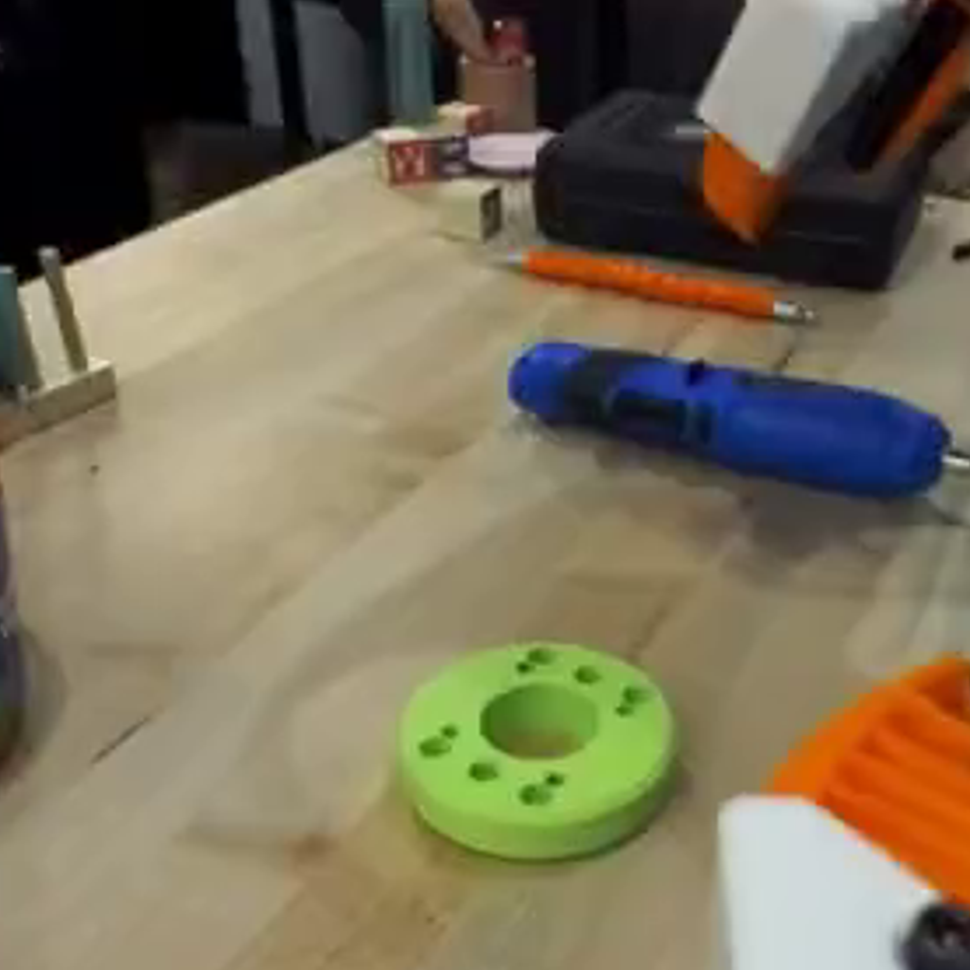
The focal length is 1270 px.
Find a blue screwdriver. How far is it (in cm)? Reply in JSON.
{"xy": [835, 435], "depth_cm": 54.7}
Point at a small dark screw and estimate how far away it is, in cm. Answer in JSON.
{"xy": [943, 943], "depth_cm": 10.8}
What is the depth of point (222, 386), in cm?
63.3
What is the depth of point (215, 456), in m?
0.576
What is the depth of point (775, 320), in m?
0.735
